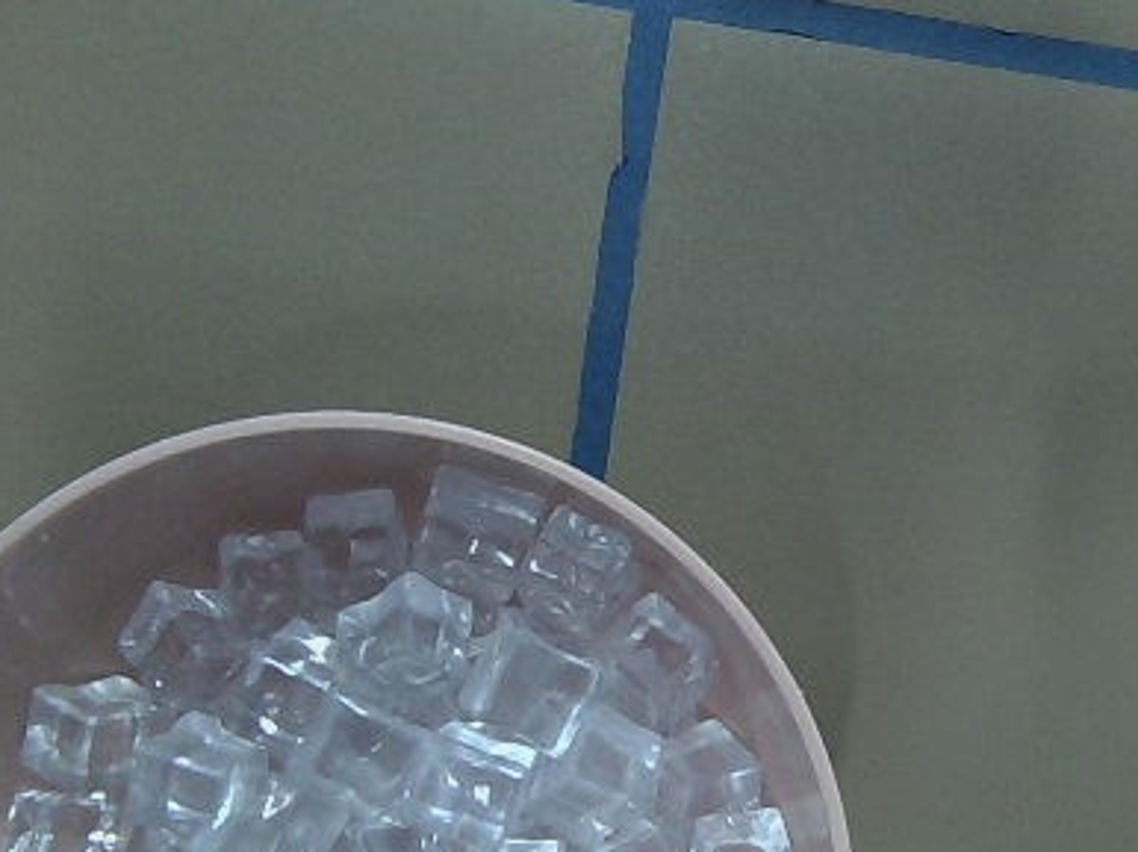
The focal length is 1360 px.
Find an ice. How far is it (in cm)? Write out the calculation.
Location: (81, 729)
Opposite edges: (73, 787), (94, 683)
Size in pixels = √((94 − 73)² + (787 − 683)²) = 106 px
True size ≈ 2.4 cm
Depth = focal length × true size ÷ size in pixels = 1360 × 2.4 ÷ 106 = 30.8 cm
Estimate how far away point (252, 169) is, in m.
0.36
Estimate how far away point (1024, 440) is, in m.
0.37
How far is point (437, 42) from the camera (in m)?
0.36
